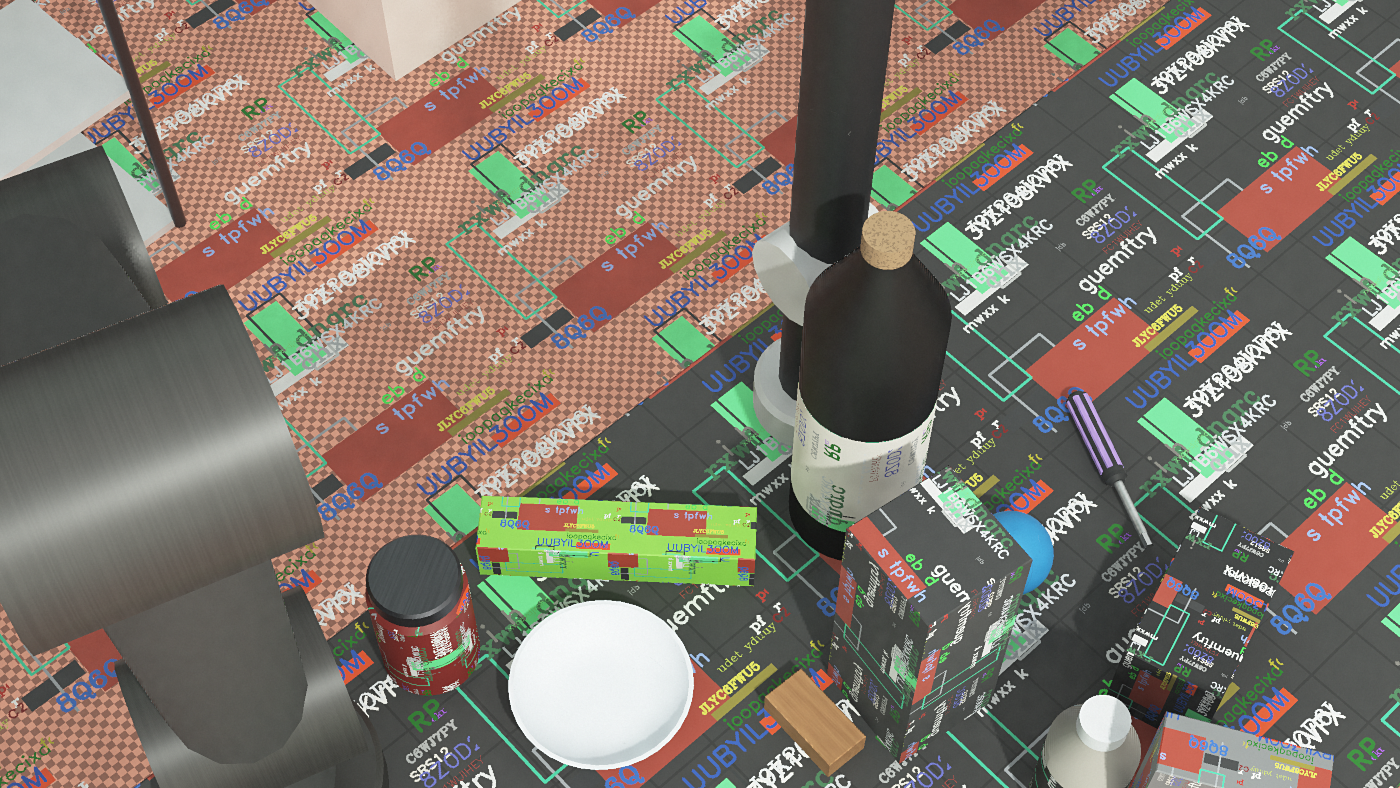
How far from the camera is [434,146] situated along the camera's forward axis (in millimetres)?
2784

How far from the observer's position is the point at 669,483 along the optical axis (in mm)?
1433

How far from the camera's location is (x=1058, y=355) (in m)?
1.493

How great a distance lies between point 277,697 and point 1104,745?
0.473m

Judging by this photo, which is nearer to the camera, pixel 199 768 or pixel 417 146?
pixel 199 768

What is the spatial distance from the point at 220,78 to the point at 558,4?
484mm

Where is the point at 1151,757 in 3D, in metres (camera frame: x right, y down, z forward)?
(0.254, 0.204, 1.157)

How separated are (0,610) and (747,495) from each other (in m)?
1.304

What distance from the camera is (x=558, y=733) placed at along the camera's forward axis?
132.4 cm

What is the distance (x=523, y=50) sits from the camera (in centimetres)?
287.9

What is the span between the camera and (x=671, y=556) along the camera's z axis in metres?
1.359

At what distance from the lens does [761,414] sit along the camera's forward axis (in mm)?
1444

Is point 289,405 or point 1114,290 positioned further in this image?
point 289,405

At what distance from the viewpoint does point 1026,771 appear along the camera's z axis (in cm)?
131.8

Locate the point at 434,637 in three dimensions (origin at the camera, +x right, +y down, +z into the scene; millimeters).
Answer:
(-164, 151, 1273)

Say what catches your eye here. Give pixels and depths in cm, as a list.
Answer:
- bottle (1089,747): 120.3 cm
- jar (422,614): 125.2 cm

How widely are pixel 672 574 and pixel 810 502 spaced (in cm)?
10.6

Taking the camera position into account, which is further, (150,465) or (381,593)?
(381,593)
